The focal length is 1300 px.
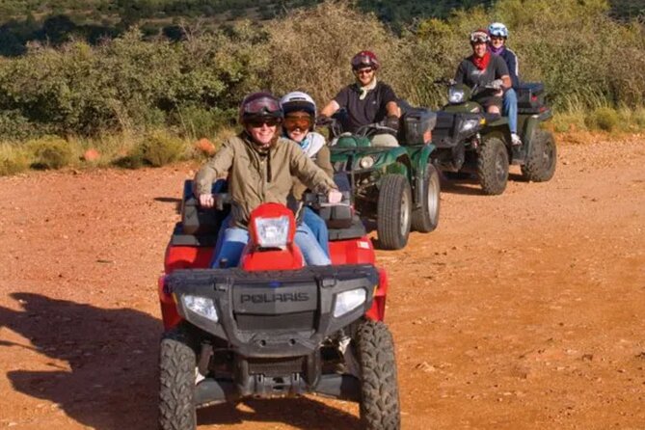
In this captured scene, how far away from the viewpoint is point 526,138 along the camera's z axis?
1484 centimetres

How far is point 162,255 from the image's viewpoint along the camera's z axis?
11.4 m

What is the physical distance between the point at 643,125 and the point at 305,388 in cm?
1452

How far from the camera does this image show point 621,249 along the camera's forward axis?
35.2ft

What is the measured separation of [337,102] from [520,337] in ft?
14.7

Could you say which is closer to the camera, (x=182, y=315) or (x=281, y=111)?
(x=182, y=315)

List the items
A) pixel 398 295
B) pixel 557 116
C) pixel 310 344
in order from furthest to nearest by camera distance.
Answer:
pixel 557 116 > pixel 398 295 > pixel 310 344

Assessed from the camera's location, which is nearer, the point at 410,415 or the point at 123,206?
the point at 410,415

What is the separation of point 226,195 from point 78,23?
53136 millimetres

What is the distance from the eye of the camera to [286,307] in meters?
5.63

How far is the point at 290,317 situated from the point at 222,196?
111 centimetres

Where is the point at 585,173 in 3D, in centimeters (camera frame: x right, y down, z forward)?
(316, -50, 1562)

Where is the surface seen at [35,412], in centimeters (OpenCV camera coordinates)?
(-148, 102, 671)

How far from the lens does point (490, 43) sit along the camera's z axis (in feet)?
49.1

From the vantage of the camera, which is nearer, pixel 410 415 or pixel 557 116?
pixel 410 415

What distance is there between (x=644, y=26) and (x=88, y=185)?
12109mm

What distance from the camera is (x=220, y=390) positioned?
5.86 metres

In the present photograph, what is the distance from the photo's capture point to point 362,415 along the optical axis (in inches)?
227

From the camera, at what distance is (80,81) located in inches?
858

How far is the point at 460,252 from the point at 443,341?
10.2ft

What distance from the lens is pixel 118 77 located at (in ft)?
71.3

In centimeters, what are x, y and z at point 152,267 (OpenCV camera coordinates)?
(-141, 44, 1078)

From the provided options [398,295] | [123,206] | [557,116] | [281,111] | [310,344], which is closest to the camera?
[310,344]
